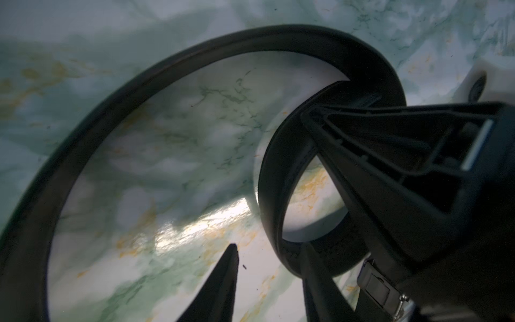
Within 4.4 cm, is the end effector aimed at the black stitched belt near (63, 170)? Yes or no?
No
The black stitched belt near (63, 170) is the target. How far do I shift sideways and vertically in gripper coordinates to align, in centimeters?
9.4 cm to the left and 4.3 cm up
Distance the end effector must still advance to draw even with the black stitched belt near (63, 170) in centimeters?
~0.9 cm
